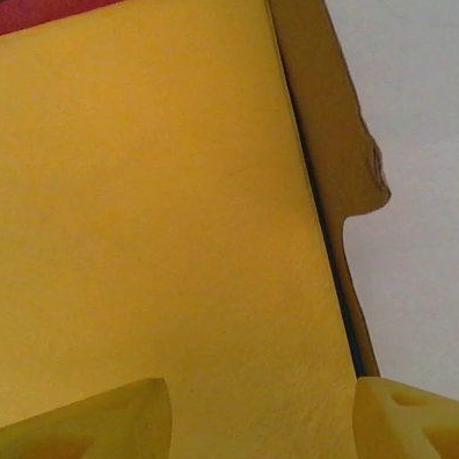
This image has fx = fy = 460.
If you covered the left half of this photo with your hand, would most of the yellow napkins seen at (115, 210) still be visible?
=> no
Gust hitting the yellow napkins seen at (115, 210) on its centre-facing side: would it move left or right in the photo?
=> left
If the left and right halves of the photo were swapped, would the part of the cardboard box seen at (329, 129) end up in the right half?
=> no
